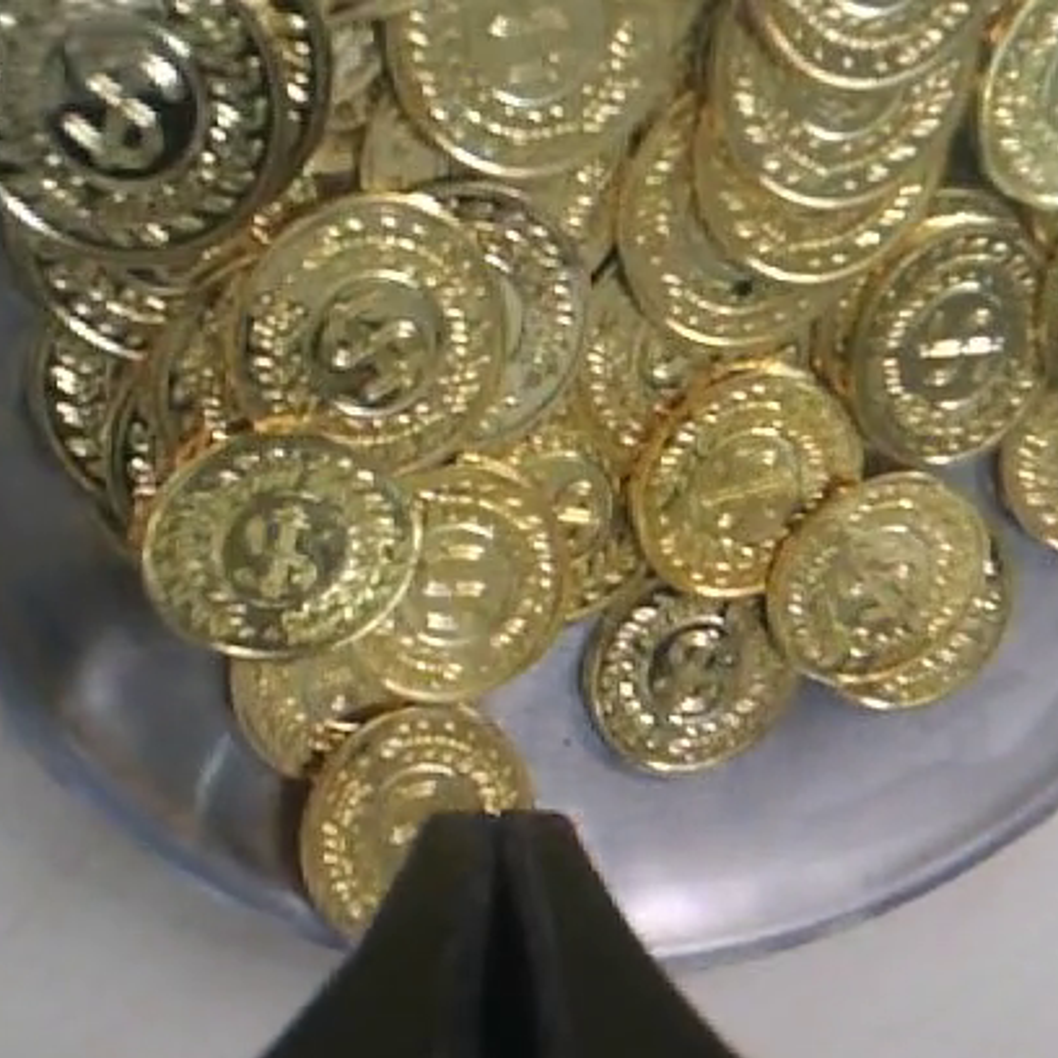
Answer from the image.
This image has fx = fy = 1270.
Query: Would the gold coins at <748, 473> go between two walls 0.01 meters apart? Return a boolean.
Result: False
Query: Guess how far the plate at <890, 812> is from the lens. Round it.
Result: ~21 centimeters.
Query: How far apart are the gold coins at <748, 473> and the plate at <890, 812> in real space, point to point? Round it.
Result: ~7 centimeters.
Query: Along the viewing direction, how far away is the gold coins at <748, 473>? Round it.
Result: ~18 centimeters.
